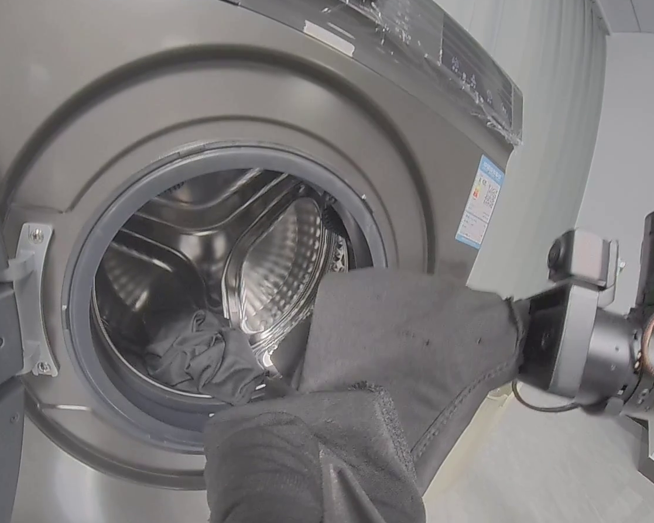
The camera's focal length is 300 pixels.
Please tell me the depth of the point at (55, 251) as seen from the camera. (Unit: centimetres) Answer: 17.3 cm.
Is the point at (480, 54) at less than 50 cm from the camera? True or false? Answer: True.
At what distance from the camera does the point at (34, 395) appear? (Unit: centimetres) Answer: 18.1 cm.
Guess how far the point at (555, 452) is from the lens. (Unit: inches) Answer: 37.3 in.
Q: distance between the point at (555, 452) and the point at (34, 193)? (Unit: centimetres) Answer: 164.2 cm.
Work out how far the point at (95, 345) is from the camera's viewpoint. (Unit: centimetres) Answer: 20.9 cm.
